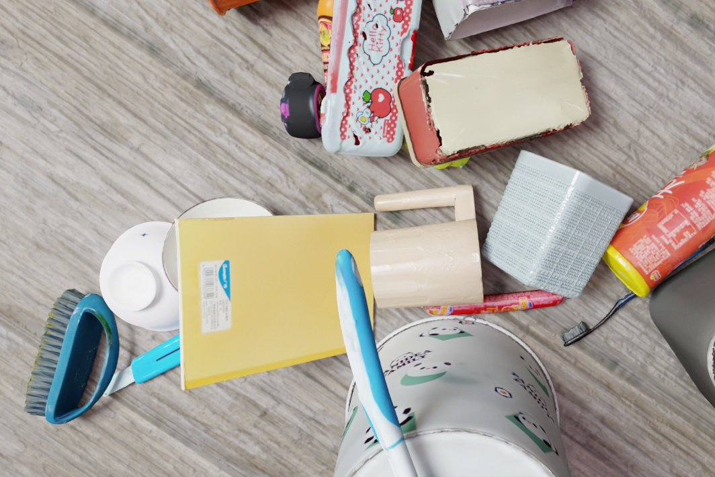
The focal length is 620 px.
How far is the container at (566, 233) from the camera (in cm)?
58.7
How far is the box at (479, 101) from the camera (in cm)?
56.0
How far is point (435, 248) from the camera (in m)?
0.572
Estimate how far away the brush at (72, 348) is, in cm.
64.1
